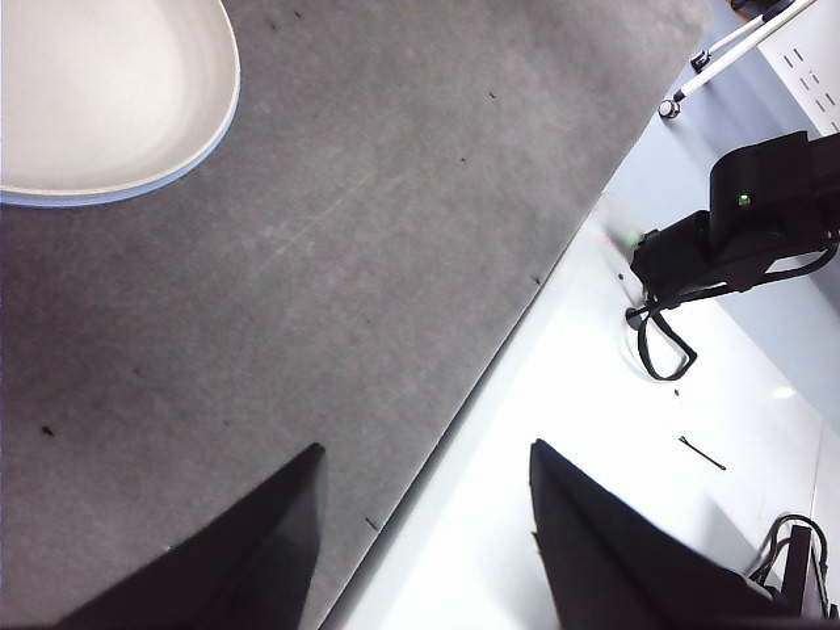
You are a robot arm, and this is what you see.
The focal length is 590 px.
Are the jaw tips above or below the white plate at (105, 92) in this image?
below

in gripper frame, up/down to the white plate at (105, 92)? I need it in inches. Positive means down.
-2.8

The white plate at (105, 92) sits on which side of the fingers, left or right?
left

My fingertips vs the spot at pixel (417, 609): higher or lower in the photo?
higher

